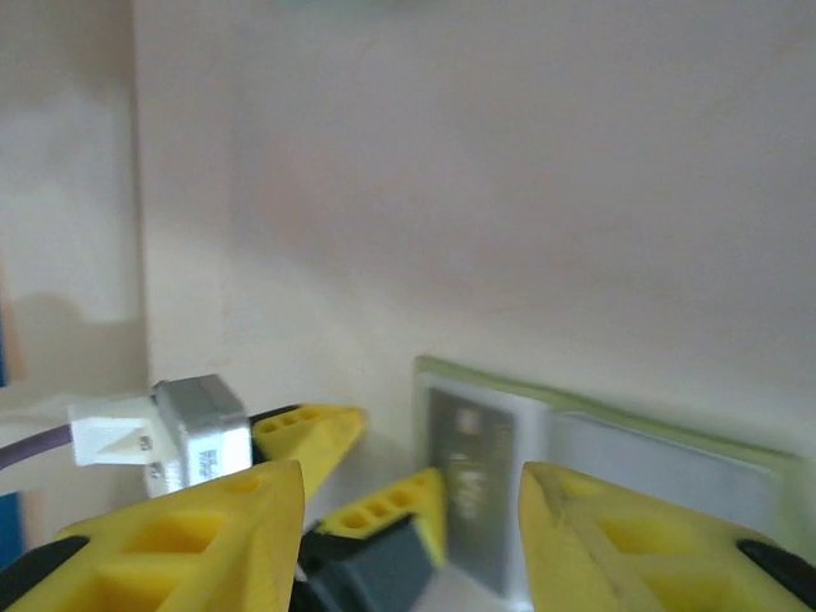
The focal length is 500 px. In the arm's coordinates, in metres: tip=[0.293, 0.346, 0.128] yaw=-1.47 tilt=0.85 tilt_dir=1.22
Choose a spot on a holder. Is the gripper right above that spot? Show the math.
Holder: pixel (638, 434)
Going straight down, the gripper lands at: (649, 372)
Offset right in the image ~ -0.001 m
Offset up in the image ~ -0.023 m
Image right, in the arm's axes = (cos(yaw), sin(yaw)) = (cos(-1.47), sin(-1.47)) = (0.101, -0.995)
Image up, in the arm's axes = (-sin(yaw), cos(yaw)) = (0.995, 0.101)
Move = offset right * image right + offset up * image up = -0.001 * (0.101, -0.995) + (-0.023) * (0.995, 0.101) = (-0.023, -0.001) m
Target = tip + move = (0.293, 0.346) + (-0.023, -0.001) = (0.270, 0.345) m
Length of the move = sqrt((-0.023)**2 + (-0.001)**2) = 0.023 m
Lined up (within 0.02 m)? 0.023 >= 0.02, so no
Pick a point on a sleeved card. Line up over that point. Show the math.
Sleeved card: pixel (466, 491)
Going straight down, the gripper lands at: (649, 372)
Offset right in the image ~ -0.074 m
Offset up in the image ~ -0.070 m
Image right, in the arm's axes = (cos(yaw), sin(yaw)) = (cos(-1.47), sin(-1.47)) = (0.101, -0.995)
Image up, in the arm's axes = (-sin(yaw), cos(yaw)) = (0.995, 0.101)
Move = offset right * image right + offset up * image up = -0.074 * (0.101, -0.995) + (-0.070) * (0.995, 0.101) = (-0.077, 0.067) m
Target = tip + move = (0.293, 0.346) + (-0.077, 0.067) = (0.216, 0.413) m
Length of the move = sqrt((-0.077)**2 + 0.067**2) = 0.102 m
Already lined up (within 0.02 m)? 0.102 >= 0.02, so no
